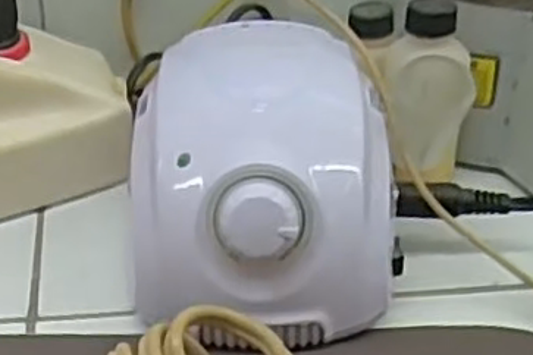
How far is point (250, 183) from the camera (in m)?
0.338
